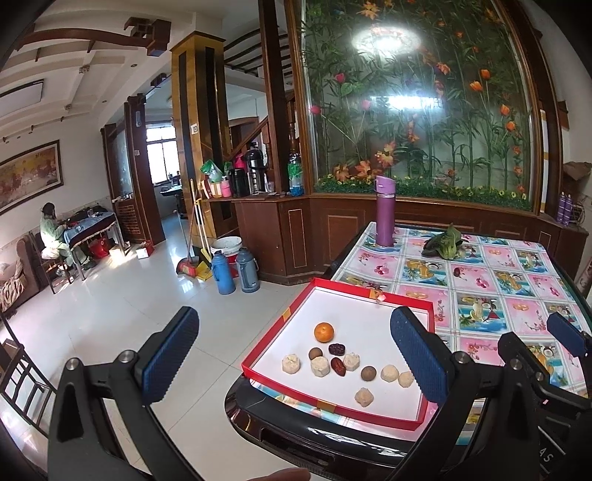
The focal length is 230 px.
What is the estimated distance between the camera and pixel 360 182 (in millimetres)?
1498

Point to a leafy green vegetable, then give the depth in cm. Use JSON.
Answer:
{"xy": [446, 244], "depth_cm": 54.5}

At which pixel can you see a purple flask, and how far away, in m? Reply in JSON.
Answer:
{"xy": [384, 212], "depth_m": 0.663}

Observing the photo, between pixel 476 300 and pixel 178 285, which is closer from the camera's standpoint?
pixel 476 300

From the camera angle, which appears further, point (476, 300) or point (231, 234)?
point (231, 234)

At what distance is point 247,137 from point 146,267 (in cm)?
200.0

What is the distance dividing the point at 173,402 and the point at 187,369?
0.25 m

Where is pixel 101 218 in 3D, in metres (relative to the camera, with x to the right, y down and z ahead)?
(-2.835, -0.376, 2.458)

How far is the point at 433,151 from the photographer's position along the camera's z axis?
3.989 feet

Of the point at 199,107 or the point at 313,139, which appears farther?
the point at 199,107

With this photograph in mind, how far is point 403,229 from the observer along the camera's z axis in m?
0.80

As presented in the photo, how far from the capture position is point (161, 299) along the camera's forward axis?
180.3 centimetres

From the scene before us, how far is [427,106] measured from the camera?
43.16 inches

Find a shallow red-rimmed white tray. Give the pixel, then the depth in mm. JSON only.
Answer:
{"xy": [370, 314], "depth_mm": 407}

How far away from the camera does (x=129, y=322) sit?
1.48 metres

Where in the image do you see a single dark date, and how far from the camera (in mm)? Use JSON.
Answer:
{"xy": [457, 272], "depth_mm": 481}

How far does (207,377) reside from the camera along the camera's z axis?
3.512 feet

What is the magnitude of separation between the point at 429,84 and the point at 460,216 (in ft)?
2.98

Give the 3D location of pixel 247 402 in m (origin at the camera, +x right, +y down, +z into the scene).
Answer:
(-0.065, 0.222, 0.259)

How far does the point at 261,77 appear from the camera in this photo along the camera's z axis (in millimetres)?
3764

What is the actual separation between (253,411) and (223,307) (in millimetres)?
1541
